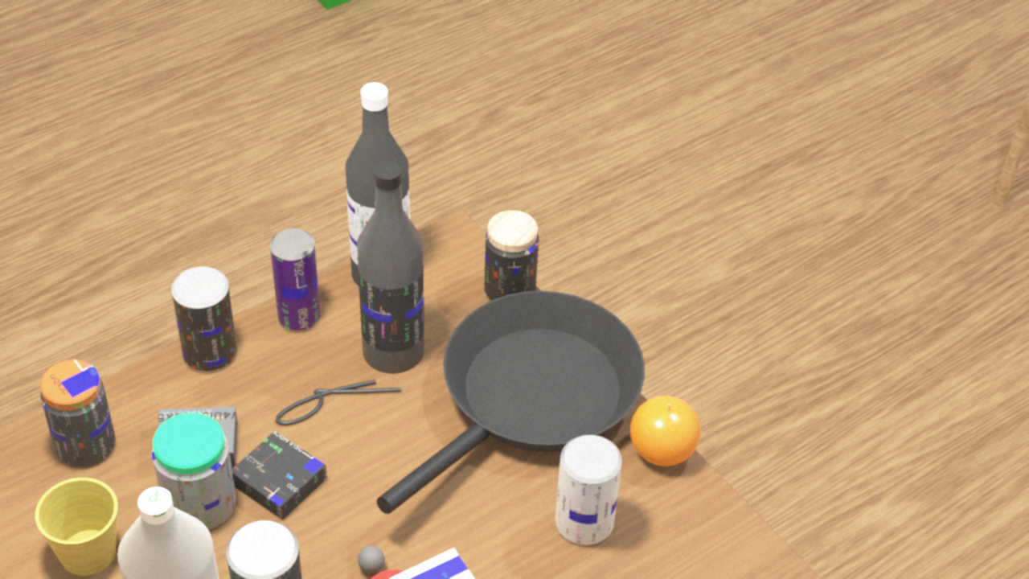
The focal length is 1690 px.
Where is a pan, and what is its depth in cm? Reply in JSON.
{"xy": [533, 378], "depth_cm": 204.0}
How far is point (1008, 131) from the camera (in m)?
3.80
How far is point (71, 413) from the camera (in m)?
1.86
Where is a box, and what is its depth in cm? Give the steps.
Position in the image: (278, 474)
Opposite edges: (248, 453), (308, 495)
Apparent size = √((308 - 248)² + (495 - 453)²) = 73 px
Actual size ≈ 8.5 cm
Distance from the camera = focal length × actual size / apparent size = 1690 × 8.5 / 73 = 196.8 cm
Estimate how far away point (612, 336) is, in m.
2.06
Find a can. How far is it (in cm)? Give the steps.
Position in the image: (588, 489)
Opposite edges: (558, 486), (618, 493)
Apparent size = √((618 - 558)² + (493 - 486)²) = 60 px
Actual size ≈ 6.5 cm
Distance from the camera = focal length × actual size / apparent size = 1690 × 6.5 / 60 = 183.1 cm
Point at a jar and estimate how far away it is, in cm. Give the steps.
Position in the image: (195, 467)
Opposite edges: (156, 477), (230, 466)
Apparent size = √((230 - 156)² + (477 - 466)²) = 75 px
Actual size ≈ 8.0 cm
Distance from the camera = focal length × actual size / apparent size = 1690 × 8.0 / 75 = 180.3 cm
